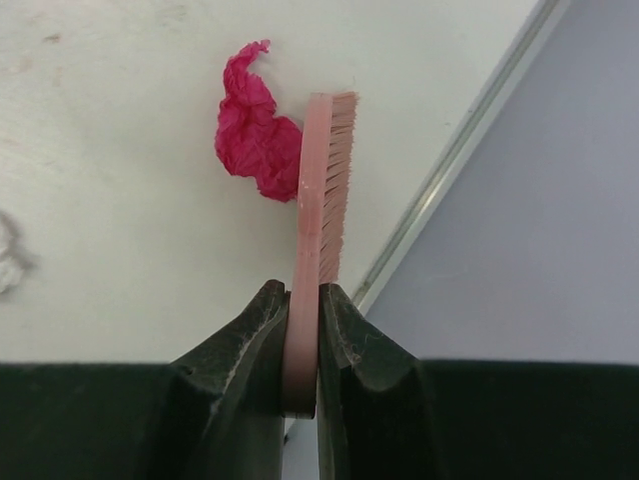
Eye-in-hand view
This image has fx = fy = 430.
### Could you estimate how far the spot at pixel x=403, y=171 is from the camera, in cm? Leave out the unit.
28.5

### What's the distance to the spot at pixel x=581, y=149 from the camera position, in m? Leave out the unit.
0.274

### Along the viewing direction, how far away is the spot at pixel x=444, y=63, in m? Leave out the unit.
0.267

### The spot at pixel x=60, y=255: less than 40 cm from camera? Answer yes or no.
yes

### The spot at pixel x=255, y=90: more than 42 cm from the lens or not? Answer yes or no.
no

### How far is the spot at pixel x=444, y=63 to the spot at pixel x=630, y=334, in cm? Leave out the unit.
18.1

